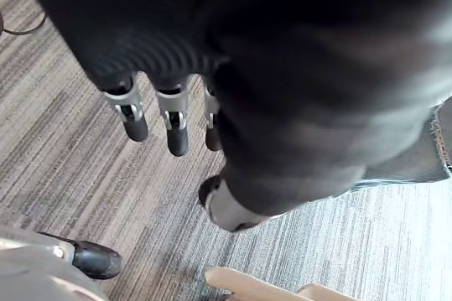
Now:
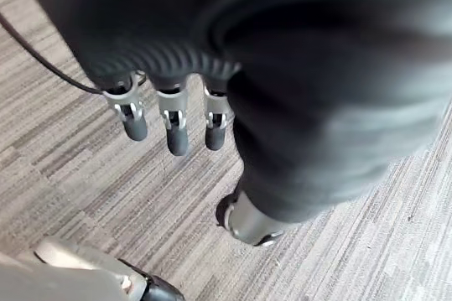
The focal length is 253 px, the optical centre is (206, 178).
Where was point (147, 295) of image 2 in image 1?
[75, 260]
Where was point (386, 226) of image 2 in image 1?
hidden
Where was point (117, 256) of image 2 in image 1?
[36, 230]
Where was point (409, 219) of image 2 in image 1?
hidden
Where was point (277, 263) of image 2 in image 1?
hidden
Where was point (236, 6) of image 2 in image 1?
on the gripper
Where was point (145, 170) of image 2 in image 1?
[44, 137]
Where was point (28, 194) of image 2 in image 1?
out of view
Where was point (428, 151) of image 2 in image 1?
hidden
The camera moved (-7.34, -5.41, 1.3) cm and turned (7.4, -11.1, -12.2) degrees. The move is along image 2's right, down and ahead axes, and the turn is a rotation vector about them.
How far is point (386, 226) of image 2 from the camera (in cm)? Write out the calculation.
Same point in image 1: hidden, so can't triangulate
Depth by eye: about 76.9 cm
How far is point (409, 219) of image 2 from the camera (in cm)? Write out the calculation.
Same point in image 1: hidden, so can't triangulate
Depth by eye: about 80.8 cm
